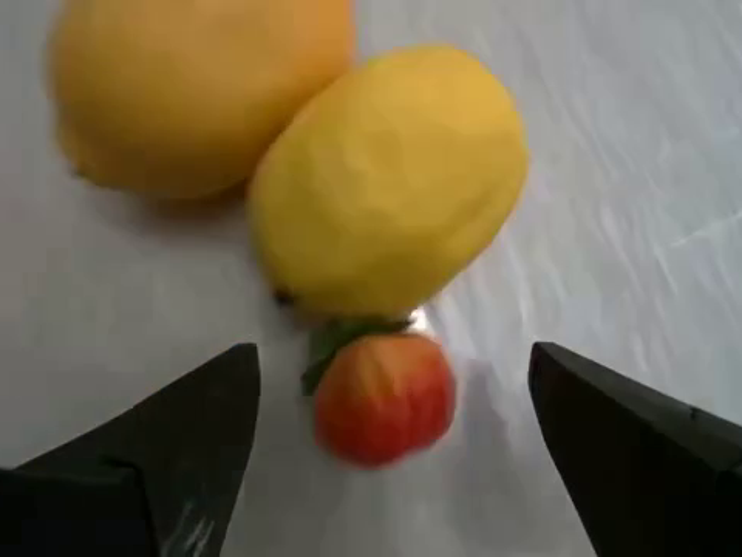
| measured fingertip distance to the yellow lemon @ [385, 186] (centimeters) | 4 |
